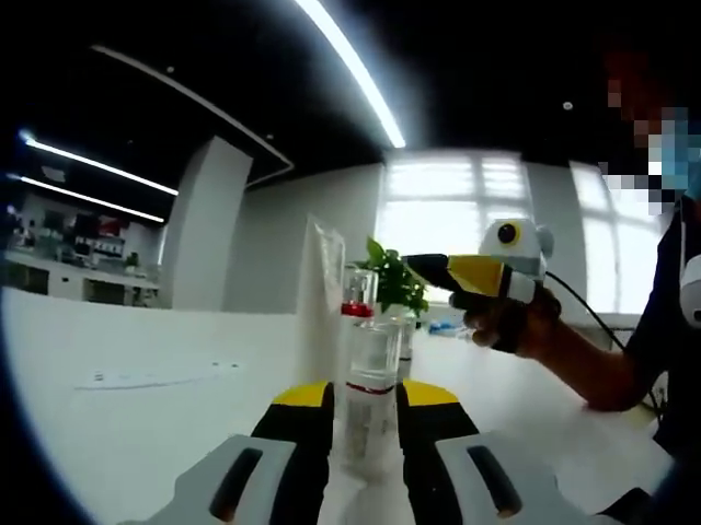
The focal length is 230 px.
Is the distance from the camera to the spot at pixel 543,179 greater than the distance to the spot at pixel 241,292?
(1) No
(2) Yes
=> (1)
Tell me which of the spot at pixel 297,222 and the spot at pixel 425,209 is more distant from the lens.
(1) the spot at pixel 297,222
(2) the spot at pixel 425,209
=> (1)
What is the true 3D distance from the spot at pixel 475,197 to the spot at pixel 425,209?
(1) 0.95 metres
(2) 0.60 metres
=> (2)
